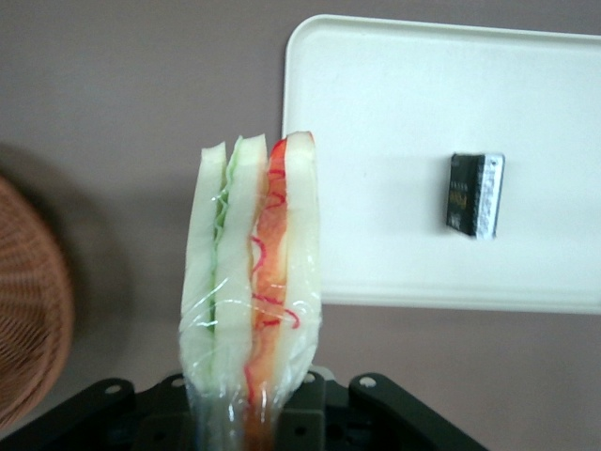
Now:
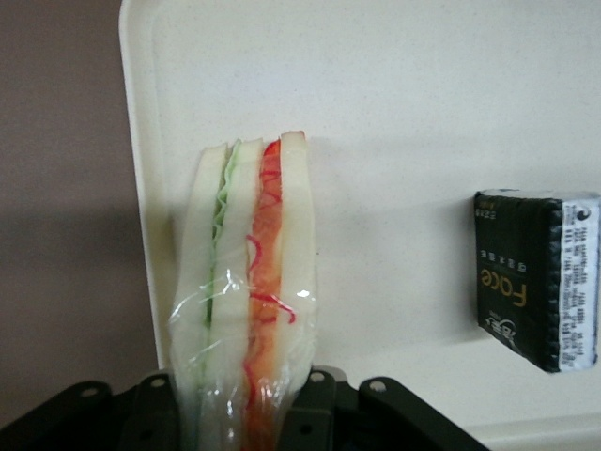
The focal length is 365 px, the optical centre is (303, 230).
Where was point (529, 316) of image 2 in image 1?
[466, 211]
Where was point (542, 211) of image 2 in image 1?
[476, 161]
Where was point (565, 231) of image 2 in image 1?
[485, 171]
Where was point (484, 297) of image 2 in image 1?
[450, 204]
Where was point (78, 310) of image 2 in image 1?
hidden
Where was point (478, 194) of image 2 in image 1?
[454, 153]
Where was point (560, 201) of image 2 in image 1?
[484, 156]
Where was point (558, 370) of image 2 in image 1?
[475, 237]
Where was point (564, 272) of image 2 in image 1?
[483, 190]
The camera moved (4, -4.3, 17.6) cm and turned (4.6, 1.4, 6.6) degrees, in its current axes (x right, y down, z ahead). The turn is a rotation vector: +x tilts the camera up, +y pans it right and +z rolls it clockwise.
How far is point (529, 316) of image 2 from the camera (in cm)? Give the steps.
Match in image 1: (466, 211)
Lens distortion: small
Corrected for the turn = (466, 211) rotated by (-4.6, -1.4, -6.6) degrees = (453, 222)
Shift in y = 222 − 316 = -94 px
Pixels from centre = 222 − 230 = -8 px
Depth = (focal length × move down − pixels from centre × move ahead) / shift = (365 × (-4.3) − (-8) × 17.6) / (-94) = (-1569.5 − (-140.8)) / (-94) = -1428.7 / (-94) = 15.2 cm
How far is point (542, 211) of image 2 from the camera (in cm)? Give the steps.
Match in image 1: (476, 161)
Lens distortion: small
Corrected for the turn = (476, 161) rotated by (-4.6, -1.4, -6.6) degrees = (456, 173)
Shift in x = 456 − 542 = -86 px
Pixels from centre = 456 − 303 = 153 px
Depth = (focal length × move right − pixels from centre × move ahead) / shift = (365 × 4 − 153 × 17.6) / (-86) = (1460 − 2692.8) / (-86) = -1232.8 / (-86) = 14.3 cm
